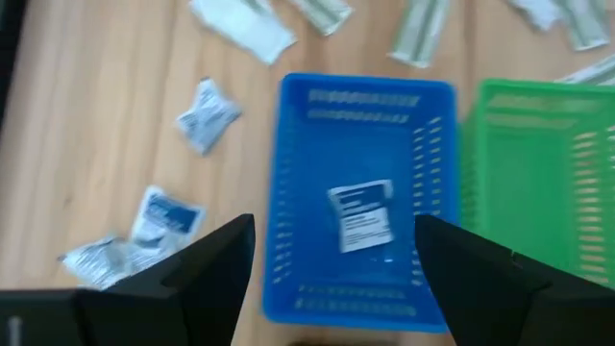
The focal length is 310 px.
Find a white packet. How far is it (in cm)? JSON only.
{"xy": [204, 123], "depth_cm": 24.8}
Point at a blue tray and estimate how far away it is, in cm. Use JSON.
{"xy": [366, 126], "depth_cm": 24.8}
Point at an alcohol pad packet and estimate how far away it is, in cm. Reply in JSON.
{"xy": [359, 201], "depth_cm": 23.9}
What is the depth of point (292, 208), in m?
0.230
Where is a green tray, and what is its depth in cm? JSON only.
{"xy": [536, 145], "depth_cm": 24.8}
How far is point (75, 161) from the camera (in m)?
0.250
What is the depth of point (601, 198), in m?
0.219
